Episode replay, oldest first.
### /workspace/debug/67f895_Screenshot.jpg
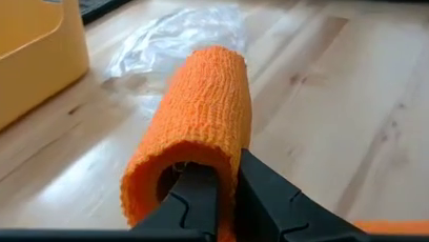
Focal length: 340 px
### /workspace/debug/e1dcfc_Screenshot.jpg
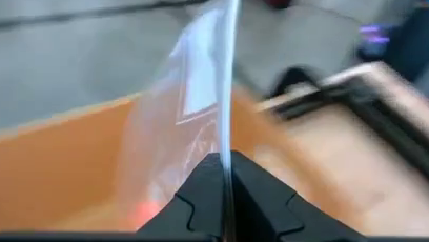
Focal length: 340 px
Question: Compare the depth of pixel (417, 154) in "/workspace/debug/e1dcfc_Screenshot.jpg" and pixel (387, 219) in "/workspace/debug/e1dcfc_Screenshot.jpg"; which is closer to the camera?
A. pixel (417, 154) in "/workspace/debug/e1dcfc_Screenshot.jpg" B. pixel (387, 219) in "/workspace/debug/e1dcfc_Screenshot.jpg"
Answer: B.

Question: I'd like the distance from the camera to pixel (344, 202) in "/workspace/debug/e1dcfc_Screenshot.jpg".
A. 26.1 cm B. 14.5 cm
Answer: A.

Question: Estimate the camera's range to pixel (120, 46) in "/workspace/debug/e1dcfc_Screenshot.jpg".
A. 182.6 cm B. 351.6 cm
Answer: A.

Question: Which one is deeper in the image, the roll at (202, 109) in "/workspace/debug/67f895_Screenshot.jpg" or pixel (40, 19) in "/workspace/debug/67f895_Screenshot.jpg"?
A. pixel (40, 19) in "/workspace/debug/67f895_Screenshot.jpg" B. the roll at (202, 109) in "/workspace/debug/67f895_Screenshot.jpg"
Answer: A.

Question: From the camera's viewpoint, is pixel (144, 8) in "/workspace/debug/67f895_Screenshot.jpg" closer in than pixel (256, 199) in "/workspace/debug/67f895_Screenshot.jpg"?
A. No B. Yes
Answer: A.

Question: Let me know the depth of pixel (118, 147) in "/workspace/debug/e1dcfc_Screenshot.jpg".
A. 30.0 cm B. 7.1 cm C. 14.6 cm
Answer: A.

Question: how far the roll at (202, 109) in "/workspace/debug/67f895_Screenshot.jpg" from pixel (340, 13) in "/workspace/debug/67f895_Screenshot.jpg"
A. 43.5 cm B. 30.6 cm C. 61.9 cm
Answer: A.

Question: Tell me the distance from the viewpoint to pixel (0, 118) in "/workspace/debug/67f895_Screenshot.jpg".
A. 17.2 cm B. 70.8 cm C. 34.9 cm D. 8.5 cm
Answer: C.

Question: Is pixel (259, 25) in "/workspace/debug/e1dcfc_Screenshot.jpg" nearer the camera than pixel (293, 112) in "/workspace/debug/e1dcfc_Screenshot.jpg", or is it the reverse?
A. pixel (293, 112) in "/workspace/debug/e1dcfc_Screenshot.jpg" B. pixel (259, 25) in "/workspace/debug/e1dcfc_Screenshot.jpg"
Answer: A.

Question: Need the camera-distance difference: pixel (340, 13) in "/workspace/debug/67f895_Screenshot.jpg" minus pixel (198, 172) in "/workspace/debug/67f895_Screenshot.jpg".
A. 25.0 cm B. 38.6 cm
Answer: B.

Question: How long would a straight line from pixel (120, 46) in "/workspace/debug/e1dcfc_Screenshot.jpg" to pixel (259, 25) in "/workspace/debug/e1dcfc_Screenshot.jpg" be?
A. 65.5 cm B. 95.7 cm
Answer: B.

